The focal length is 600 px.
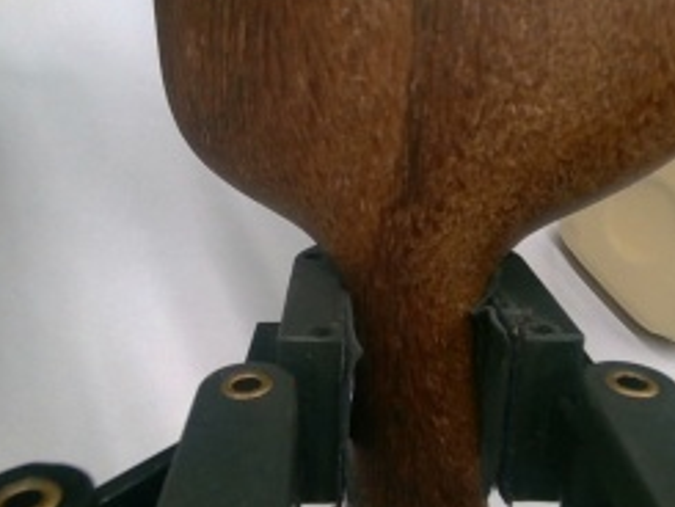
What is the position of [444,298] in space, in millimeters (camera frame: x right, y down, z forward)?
(15, 6, 83)

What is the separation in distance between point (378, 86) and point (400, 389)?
0.04 m

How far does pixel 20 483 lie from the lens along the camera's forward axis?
2.27 inches

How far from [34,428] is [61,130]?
135 millimetres

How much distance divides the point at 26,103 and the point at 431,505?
24.5 cm

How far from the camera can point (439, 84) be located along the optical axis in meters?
0.08

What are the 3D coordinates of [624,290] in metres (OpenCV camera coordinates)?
(0.115, 0.015, 0.238)

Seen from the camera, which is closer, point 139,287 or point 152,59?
point 139,287

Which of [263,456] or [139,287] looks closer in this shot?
[263,456]

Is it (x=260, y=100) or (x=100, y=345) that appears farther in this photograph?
(x=100, y=345)

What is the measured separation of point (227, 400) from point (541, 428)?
0.125ft

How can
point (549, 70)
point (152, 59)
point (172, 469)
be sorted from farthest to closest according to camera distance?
point (152, 59) → point (549, 70) → point (172, 469)

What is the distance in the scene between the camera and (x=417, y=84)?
0.259 ft

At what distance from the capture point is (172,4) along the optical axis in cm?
8.3

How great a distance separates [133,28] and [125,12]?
0.060 feet

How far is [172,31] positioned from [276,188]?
2.6 centimetres

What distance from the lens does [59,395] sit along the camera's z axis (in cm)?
16.6

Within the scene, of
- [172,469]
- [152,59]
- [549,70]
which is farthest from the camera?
[152,59]

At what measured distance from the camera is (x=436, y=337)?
3.25 inches

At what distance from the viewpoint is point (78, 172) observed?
0.23m

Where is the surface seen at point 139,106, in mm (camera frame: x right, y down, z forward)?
(-89, -66, 271)

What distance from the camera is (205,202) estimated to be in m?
0.24

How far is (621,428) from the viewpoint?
60mm
